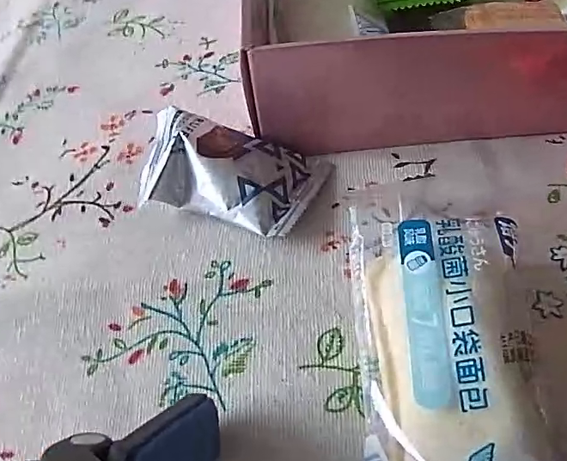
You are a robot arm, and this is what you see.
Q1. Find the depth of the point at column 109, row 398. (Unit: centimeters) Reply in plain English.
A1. The point at column 109, row 398 is at a depth of 16.5 centimeters.

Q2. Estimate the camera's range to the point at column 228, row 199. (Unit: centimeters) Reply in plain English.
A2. The depth of the point at column 228, row 199 is 19.3 centimeters.

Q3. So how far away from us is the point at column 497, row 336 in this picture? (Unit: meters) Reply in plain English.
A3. The point at column 497, row 336 lies at roughly 0.139 meters from the camera.

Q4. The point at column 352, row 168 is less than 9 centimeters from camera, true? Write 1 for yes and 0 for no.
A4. 0

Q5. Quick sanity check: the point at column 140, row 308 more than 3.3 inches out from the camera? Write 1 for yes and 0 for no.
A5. 1

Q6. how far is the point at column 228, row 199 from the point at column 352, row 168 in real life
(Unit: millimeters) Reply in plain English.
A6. The estimated distance from the point at column 228, row 199 to the point at column 352, row 168 is 44 millimeters.

